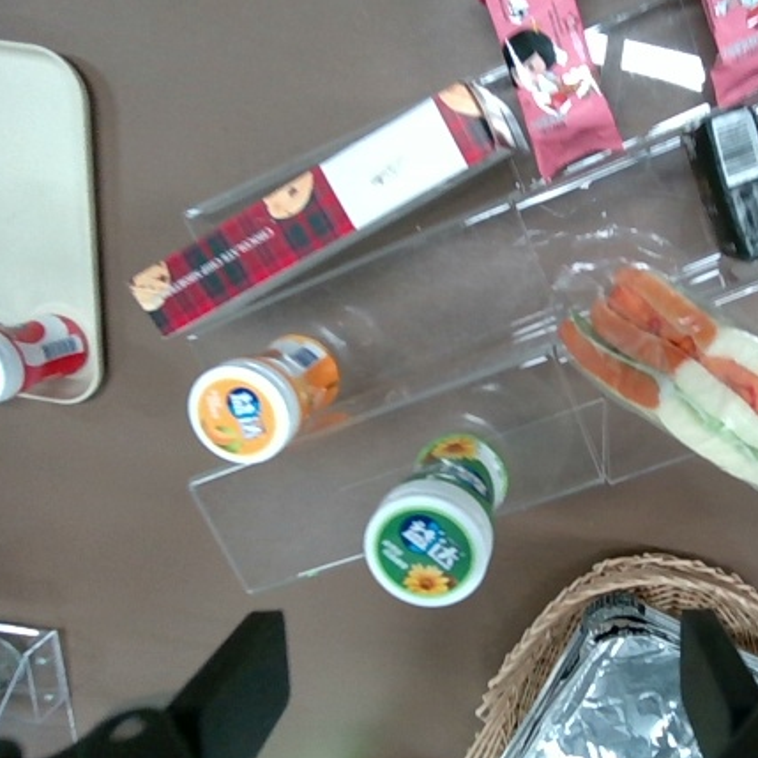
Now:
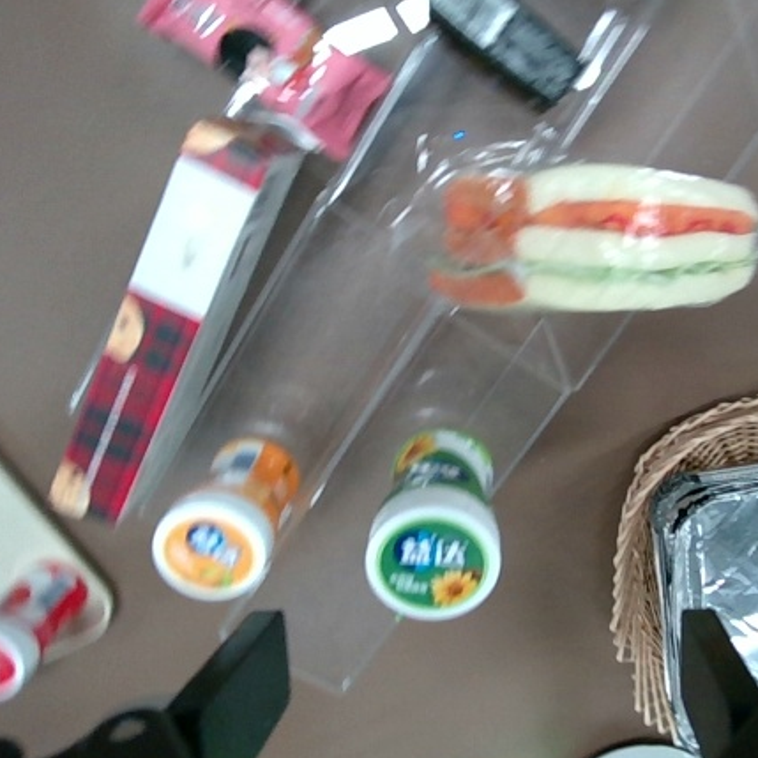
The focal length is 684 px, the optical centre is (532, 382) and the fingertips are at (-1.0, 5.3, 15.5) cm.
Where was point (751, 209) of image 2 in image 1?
out of view
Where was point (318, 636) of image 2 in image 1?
[264, 537]
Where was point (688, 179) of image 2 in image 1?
out of view
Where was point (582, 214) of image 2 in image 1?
[733, 374]
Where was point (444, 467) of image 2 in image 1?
[476, 479]
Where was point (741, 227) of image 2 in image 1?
out of view
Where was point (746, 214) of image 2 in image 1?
out of view
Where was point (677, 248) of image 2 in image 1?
out of view
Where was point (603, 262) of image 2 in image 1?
[722, 417]
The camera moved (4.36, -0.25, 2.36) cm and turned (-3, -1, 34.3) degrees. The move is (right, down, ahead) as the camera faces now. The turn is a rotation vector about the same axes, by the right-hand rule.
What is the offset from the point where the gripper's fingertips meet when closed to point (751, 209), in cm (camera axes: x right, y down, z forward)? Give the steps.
Same point in image 1: out of view, so can't triangulate
Estimated depth ≈ 30.4 cm
Right of the camera = (x − centre x) × depth ÷ focal length = (751 − 532) × 30.4 ÷ 684 = 9.7 cm
Down from the camera = (y − centre y) × depth ÷ focal length = (209 − 382) × 30.4 ÷ 684 = -7.7 cm
From the fingertips = (right, down, depth) − fingertips = (9.7, -7.7, 30.4) − (-1.0, 5.3, 15.5) = (10.7, -13.0, 14.9) cm
Would closing now pinch that exact spot? no
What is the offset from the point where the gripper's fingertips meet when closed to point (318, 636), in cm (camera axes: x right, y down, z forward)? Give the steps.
Same point in image 1: (264, 537)
Lens distortion: small
With the camera's turn undone = (264, 537) rotated by (3, 1, -34.3) degrees = (402, 619)
Parallax in x = 402 − 318 = 84 px
Pixels from centre = 402 − 532 = -130 px
Depth = (focal length × move right − pixels from centre × move ahead) ÷ parallax = (684 × 4.36 − (-130) × 2.36) ÷ 84 = (2982.24 − (-306.8)) ÷ 84 = 3289.04 ÷ 84 = 39.2 cm
Right of the camera ≈ -12.4 cm
Down from the camera ≈ 14.7 cm
From the fingertips = (right, down, depth) − fingertips = (-12.4, 14.7, 39.2) − (-1.0, 5.3, 15.5) = (-11.4, 9.4, 23.7) cm
Would closing now pinch that exact spot? no
